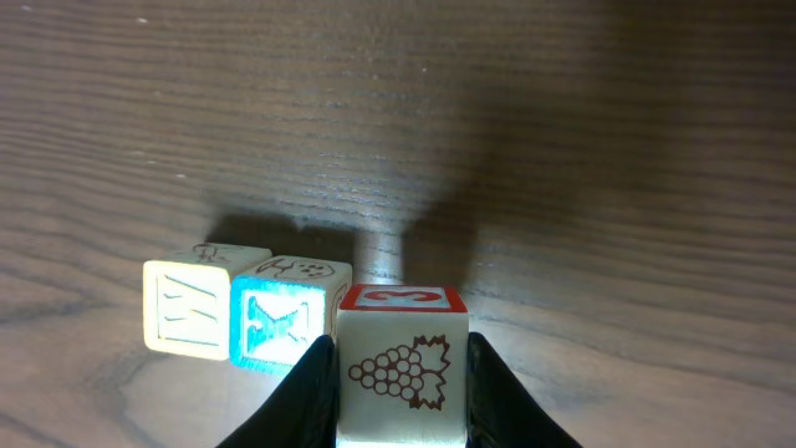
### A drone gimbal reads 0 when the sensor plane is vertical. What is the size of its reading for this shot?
roughly 78°

